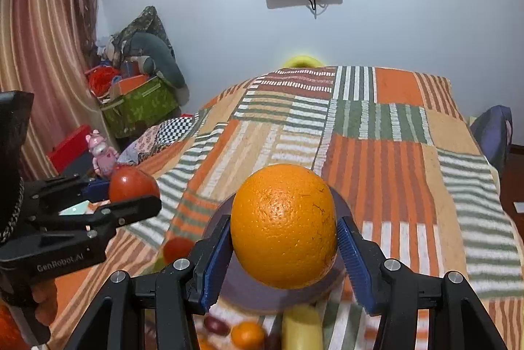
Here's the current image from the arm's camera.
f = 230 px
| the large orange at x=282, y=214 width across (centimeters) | 5.1 |
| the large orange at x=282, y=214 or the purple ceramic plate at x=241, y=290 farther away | purple ceramic plate |
